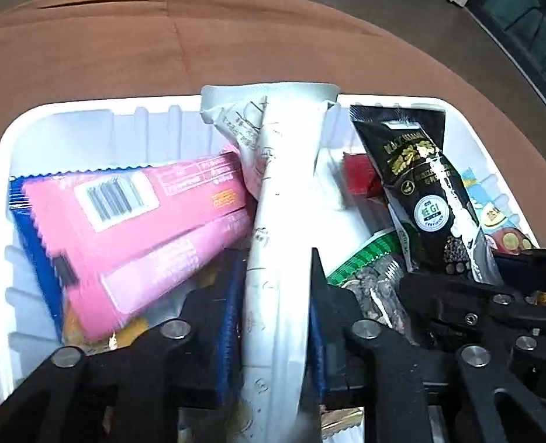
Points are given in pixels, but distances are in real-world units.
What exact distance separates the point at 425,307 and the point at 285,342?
82mm

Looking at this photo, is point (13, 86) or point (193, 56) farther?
point (193, 56)

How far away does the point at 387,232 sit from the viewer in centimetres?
17.6

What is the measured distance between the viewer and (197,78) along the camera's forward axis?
0.21 meters

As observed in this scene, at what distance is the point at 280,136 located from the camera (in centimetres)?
10.3

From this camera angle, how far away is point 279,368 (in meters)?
0.08

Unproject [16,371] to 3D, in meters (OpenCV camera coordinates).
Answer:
(-0.086, 0.055, 0.091)

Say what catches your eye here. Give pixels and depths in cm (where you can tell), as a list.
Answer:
- barcode (116, 198)
- blue packet (37, 255): 11.4 cm
- long white paper-like snack pouch (280, 261): 8.8 cm
- white rectangular plastic tray (4, 215): 11.3 cm

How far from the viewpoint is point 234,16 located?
0.830ft

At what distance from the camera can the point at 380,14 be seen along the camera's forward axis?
1.45 meters

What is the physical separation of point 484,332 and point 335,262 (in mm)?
86

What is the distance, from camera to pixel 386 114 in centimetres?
17.8

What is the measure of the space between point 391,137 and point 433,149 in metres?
0.02

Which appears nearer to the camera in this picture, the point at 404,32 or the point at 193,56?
the point at 193,56

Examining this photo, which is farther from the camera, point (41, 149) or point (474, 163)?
point (474, 163)

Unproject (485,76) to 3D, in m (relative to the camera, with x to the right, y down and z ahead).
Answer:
(1.135, -0.727, 1.535)

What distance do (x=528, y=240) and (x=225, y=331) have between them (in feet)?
0.63

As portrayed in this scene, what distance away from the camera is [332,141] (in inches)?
7.95
